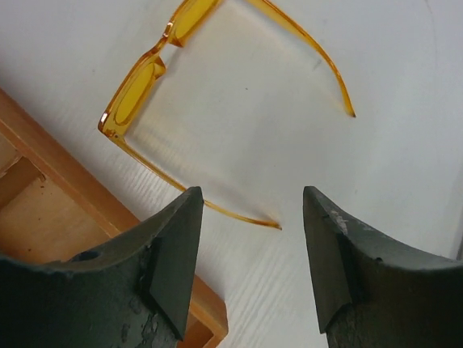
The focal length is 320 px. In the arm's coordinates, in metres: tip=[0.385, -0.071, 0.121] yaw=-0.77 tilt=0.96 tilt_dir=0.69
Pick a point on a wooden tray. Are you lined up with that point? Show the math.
Wooden tray: pixel (74, 173)
Where the gripper would land if lowered straight down: (232, 186)
Error right in the picture ≈ -0.109 m
Error up in the picture ≈ 0.011 m
Picture right, in the arm's axes = (cos(yaw), sin(yaw)) = (cos(-0.77), sin(-0.77)) = (0.718, -0.696)
Picture up, in the arm's axes = (-sin(yaw), cos(yaw)) = (0.696, 0.718)
Move = error right × picture right + error up × picture up = -0.109 × (0.718, -0.696) + 0.011 × (0.696, 0.718) = (-0.071, 0.084) m
New position = tip + move = (0.385, -0.071) + (-0.071, 0.084) = (0.314, 0.013) m
Distance to move = √((-0.071)² + 0.084²) = 0.110 m
Lined up (within 0.02 m)? 0.110 ≥ 0.02, so no
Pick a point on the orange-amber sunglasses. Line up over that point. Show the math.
Orange-amber sunglasses: pixel (193, 14)
Where the gripper would land if lowered straight down: (232, 186)
Error right in the picture ≈ -0.031 m
Error up in the picture ≈ 0.128 m
Picture right, in the arm's axes = (cos(yaw), sin(yaw)) = (cos(-0.77), sin(-0.77)) = (0.718, -0.696)
Picture up, in the arm's axes = (-sin(yaw), cos(yaw)) = (0.696, 0.718)
Move = error right × picture right + error up × picture up = -0.031 × (0.718, -0.696) + 0.128 × (0.696, 0.718) = (0.067, 0.113) m
New position = tip + move = (0.385, -0.071) + (0.067, 0.113) = (0.452, 0.042) m
Distance to move = √(0.067² + 0.113²) = 0.131 m
Lined up already (within 0.02 m)? 0.131 ≥ 0.02, so no
